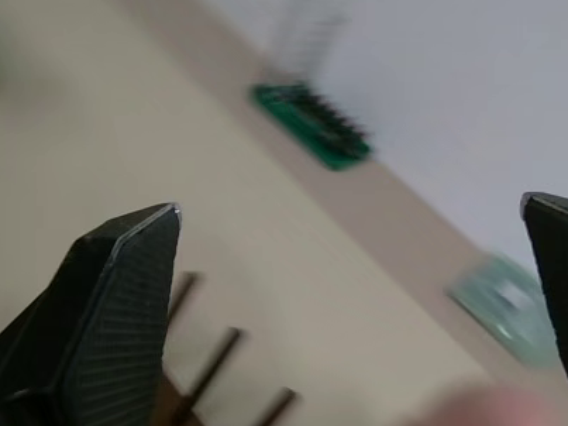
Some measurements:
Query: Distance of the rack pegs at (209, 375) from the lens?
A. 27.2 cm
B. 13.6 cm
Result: A
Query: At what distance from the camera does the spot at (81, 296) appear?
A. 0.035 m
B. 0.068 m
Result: B
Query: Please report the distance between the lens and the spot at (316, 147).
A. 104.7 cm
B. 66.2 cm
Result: B
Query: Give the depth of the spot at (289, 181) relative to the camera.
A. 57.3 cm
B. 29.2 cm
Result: A
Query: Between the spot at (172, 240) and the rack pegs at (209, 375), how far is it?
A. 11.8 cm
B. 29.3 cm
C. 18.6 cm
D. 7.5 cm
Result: C
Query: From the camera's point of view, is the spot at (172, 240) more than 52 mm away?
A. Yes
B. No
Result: A
